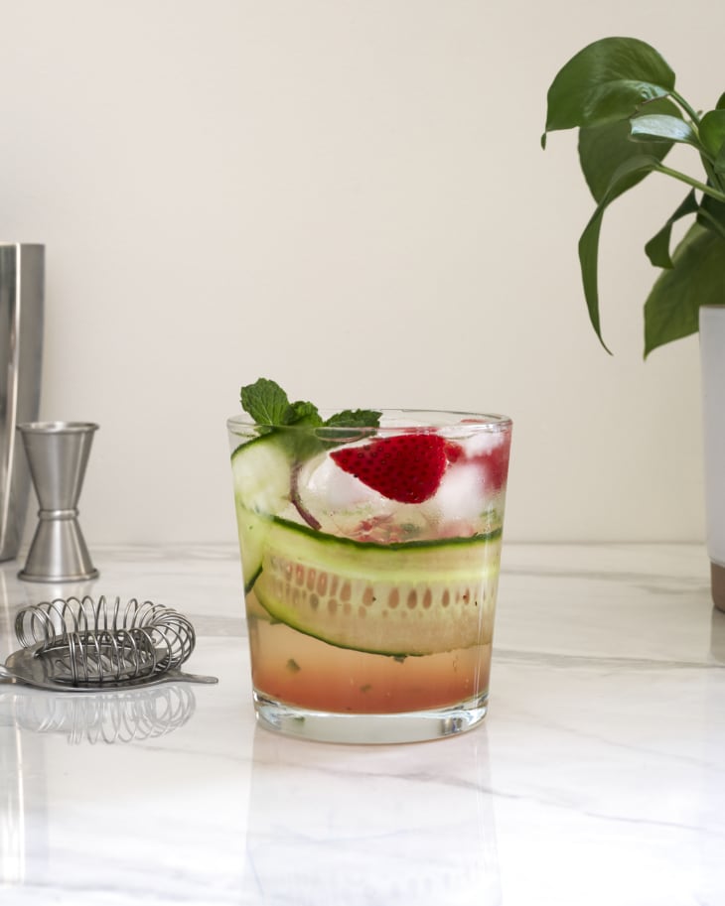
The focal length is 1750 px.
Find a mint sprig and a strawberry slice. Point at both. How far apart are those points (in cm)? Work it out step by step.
Mint sprig: at (301, 417), depth ≈ 55.7 cm
Strawberry slice: at (397, 465), depth ≈ 52.7 cm
Offset in the image plane ≈ 3.4 cm
Depth offset = 55.7 − 52.7 = 3.0 cm
Straight-line distance = √(offset in the image plane² + depth offset²) = √(3.4² + 3.0²) = 4.5 cm
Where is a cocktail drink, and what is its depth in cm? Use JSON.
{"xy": [367, 566], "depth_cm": 53.2}
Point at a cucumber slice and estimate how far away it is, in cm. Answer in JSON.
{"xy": [381, 590], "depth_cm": 53.3}
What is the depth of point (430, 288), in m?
0.902
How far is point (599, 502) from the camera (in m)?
0.922
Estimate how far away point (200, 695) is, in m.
0.610
